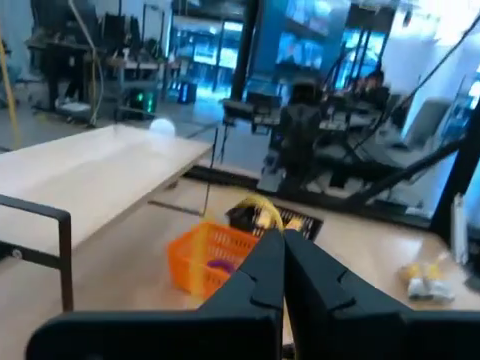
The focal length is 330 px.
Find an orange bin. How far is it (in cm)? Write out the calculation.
Position in the image: (230, 244)
Endpoints: (175, 284), (232, 228)
Size in pixels = √((232 − 175)² + (284 − 228)²) = 80 px
True size ≈ 12.2 cm
Distance from the camera = focal length × true size ÷ size in pixels = 330 × 12.2 ÷ 80 = 50.3 cm
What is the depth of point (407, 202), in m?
0.878
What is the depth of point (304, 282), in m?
0.075
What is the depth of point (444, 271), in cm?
61.1
